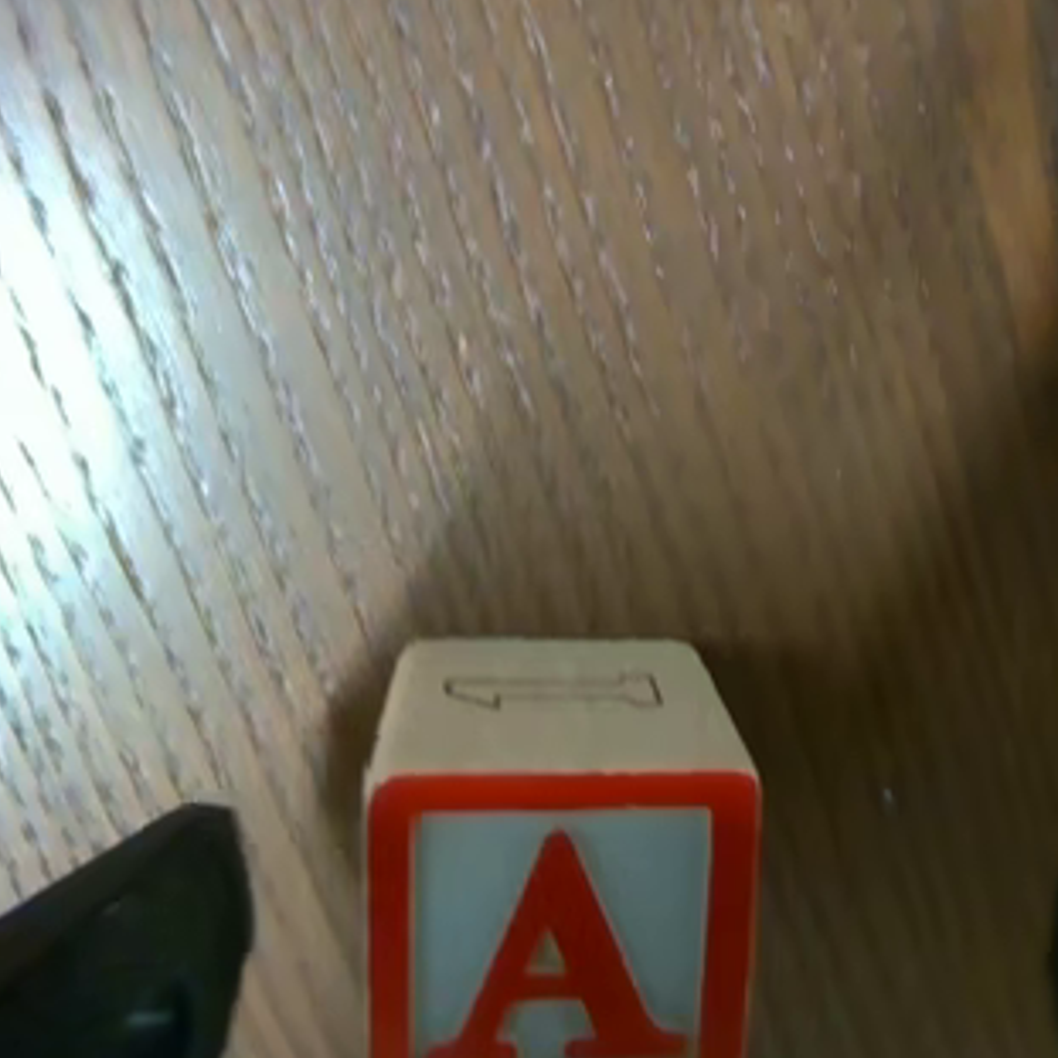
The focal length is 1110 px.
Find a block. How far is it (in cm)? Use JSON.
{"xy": [559, 767], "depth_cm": 8.2}
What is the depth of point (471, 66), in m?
0.099
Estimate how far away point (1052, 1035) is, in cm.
12.7
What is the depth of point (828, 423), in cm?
11.0
